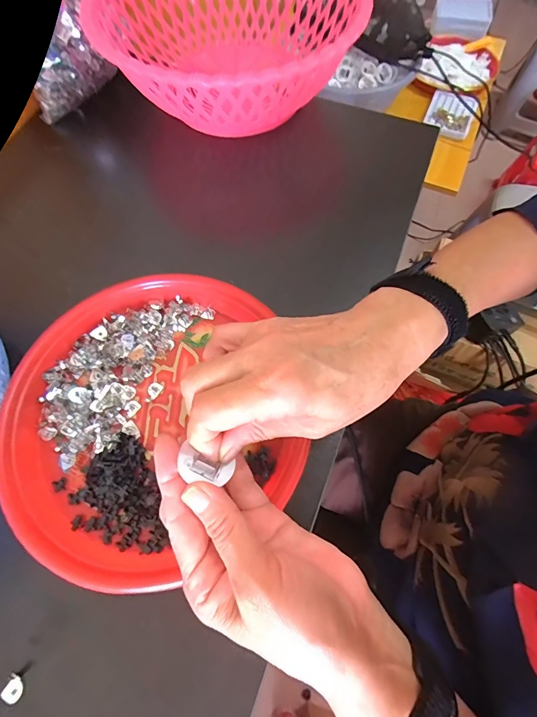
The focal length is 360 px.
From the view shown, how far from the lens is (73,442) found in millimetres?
297

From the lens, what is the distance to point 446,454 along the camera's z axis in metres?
0.343

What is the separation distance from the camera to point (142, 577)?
247mm

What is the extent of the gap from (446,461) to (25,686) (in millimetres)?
358

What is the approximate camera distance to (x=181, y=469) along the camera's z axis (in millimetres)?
202

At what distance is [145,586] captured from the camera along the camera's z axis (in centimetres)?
24.4

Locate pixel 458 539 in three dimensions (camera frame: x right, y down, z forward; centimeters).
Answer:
(14.5, 13.7, 27.8)

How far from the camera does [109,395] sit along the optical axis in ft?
1.009

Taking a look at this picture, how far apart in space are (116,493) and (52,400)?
0.332 feet

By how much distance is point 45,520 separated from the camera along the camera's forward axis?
0.269 metres

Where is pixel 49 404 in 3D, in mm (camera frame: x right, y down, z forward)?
(-187, 38, 310)

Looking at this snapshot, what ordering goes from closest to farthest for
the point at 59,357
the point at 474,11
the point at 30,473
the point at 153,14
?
the point at 30,473 → the point at 59,357 → the point at 153,14 → the point at 474,11

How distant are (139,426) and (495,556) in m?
0.274

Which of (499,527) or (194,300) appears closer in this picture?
(499,527)

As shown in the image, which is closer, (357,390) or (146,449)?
(357,390)

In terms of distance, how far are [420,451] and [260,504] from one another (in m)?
0.223

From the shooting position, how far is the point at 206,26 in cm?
47.4

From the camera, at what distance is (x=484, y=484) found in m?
0.270

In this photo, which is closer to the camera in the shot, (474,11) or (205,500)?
(205,500)

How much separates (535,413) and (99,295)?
39.8 centimetres

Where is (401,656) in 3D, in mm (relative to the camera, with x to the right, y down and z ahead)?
(69, 153, 193)

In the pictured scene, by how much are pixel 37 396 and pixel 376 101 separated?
0.804 metres

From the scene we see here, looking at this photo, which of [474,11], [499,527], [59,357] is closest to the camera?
[499,527]
